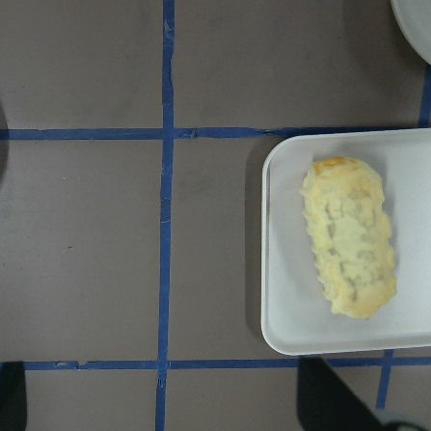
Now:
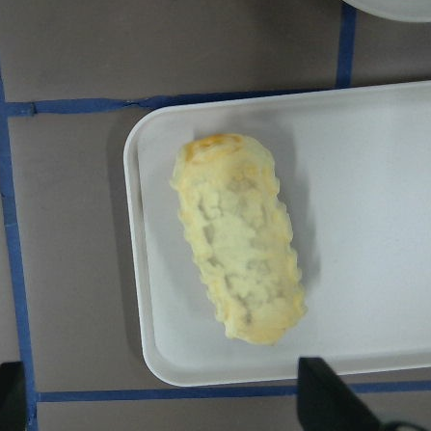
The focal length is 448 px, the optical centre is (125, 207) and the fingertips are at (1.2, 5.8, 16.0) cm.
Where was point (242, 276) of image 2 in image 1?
[353, 263]
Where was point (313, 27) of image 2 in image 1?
[405, 82]
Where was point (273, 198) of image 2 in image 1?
[380, 205]
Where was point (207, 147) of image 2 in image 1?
[332, 166]
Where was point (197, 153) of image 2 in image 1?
[324, 170]
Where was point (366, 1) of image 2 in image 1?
out of view
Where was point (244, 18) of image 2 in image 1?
[356, 74]
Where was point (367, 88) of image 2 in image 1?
out of view
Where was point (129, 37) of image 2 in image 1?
[272, 84]
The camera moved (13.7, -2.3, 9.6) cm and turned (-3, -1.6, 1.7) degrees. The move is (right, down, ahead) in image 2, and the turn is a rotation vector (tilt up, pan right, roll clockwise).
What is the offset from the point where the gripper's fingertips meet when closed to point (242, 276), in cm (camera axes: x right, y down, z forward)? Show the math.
Same point in image 1: (353, 263)
Lens distortion: small
With the camera's turn undone = (353, 263) rotated by (3, 1.6, -1.7) degrees = (369, 233)
Shift in x = 369 − 242 = 127 px
Pixels from centre = 369 − 125 = 244 px
Depth = (focal length × move right − pixels from centre × move ahead) / shift = (448 × 13.7 − 244 × 9.6) / 127 = (6137.6 − 2342.4) / 127 = 3795.2 / 127 = 29.9 cm
Right of the camera = (x − centre x) × depth / focal length = (242 − 125) × 29.9 / 448 = 7.8 cm
Down from the camera = (y − centre y) × depth / focal length = (276 − 207) × 29.9 / 448 = 4.6 cm
Offset = (right, down, depth) − fingertips = (7.8, 4.6, 29.9) − (1.2, 5.8, 16.0) = (6.6, -1.2, 13.9) cm
Between the fingers? no
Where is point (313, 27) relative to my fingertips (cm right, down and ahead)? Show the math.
Same point in image 1: (405, 82)
Lens distortion: small
With the camera's turn undone = (405, 82) rotated by (3, 1.6, -1.7) degrees = (423, 45)
Shift in x = 423 − 313 = 110 px
Pixels from centre = 423 − 125 = 298 px
Depth = (focal length × move right − pixels from centre × move ahead) / shift = (448 × 13.7 − 298 × 9.6) / 110 = (6137.6 − 2860.8) / 110 = 3276.8 / 110 = 29.8 cm
Right of the camera = (x − centre x) × depth / focal length = (313 − 125) × 29.8 / 448 = 12.5 cm
Down from the camera = (y − centre y) × depth / focal length = (27 − 207) × 29.8 / 448 = -12.0 cm
Offset = (right, down, depth) − fingertips = (12.5, -12.0, 29.8) − (1.2, 5.8, 16.0) = (11.3, -17.8, 13.8) cm
Between the fingers? no
